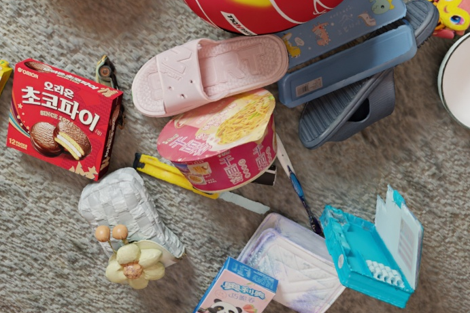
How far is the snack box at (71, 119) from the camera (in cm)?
91.1
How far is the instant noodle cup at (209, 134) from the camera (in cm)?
88.7
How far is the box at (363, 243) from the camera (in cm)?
87.3
